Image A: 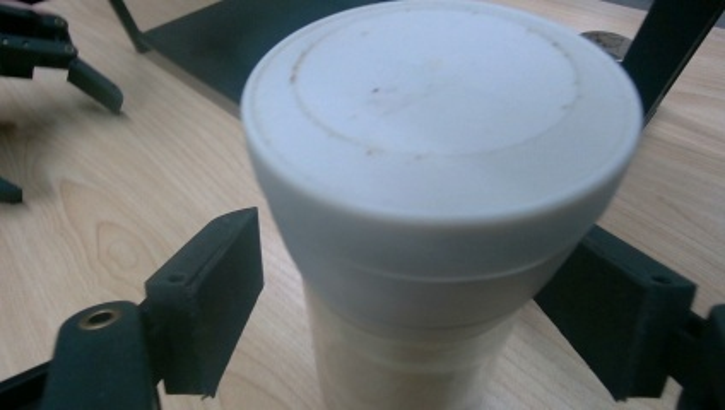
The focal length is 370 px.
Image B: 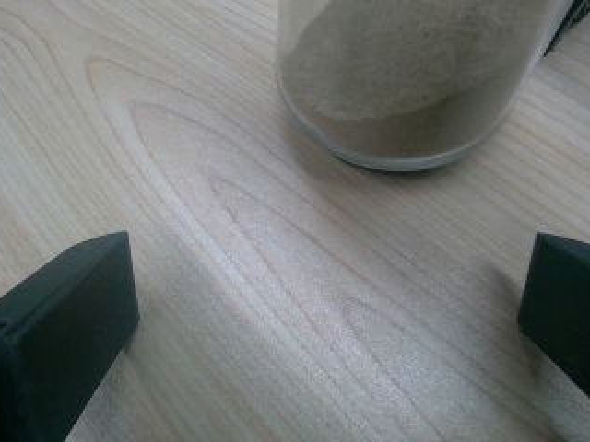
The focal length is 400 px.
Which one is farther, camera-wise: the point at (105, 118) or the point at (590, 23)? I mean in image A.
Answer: Seen from the camera, of the point at (105, 118) and the point at (590, 23) the further one is the point at (590, 23).
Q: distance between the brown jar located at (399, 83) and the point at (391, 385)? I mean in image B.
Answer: The point at (391, 385) lies at a distance from the brown jar located at (399, 83) of about 2.9 in.
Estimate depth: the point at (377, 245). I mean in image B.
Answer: The image puts the point at (377, 245) at a depth of 4.6 in.
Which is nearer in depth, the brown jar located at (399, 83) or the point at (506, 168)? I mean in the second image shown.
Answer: Of the brown jar located at (399, 83) and the point at (506, 168), the one in front from the camera's view is the brown jar located at (399, 83).
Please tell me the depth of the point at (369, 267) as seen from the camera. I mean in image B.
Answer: The point at (369, 267) lies at roughly 4.5 in from the camera.
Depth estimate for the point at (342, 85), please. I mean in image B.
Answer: The estimated depth of the point at (342, 85) from the camera is 4.1 in.
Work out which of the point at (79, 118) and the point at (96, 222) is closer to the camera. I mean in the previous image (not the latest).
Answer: Measured from the camera, the closer of the point at (79, 118) and the point at (96, 222) is the point at (96, 222).
